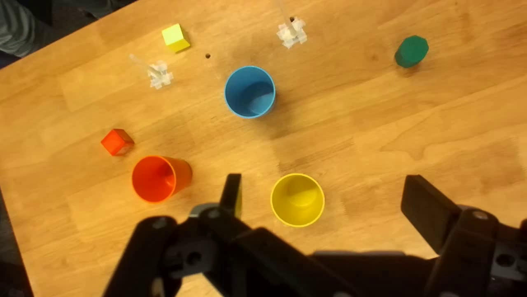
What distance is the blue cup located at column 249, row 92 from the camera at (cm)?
It's 52.4 centimetres away.

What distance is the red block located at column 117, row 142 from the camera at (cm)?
It's 54.3 centimetres away.

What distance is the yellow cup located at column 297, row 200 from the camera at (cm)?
It's 51.7 centimetres away.

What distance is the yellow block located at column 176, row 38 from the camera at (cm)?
It's 51.9 centimetres away.

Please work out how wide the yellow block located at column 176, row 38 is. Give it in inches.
Maybe 1.6 inches.

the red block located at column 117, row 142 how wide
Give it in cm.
Looks like 4.7 centimetres.

